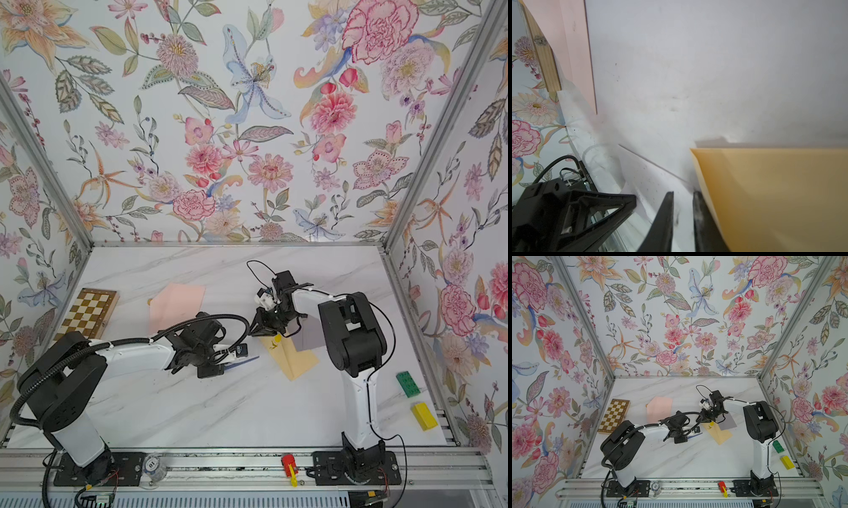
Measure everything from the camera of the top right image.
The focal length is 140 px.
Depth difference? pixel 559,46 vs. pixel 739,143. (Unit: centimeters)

17

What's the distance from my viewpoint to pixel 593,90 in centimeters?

19

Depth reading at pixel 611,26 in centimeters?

11

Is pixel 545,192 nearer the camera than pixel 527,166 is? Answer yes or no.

yes

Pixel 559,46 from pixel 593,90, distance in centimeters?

13

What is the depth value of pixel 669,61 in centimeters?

8

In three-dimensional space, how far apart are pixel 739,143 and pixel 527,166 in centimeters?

88

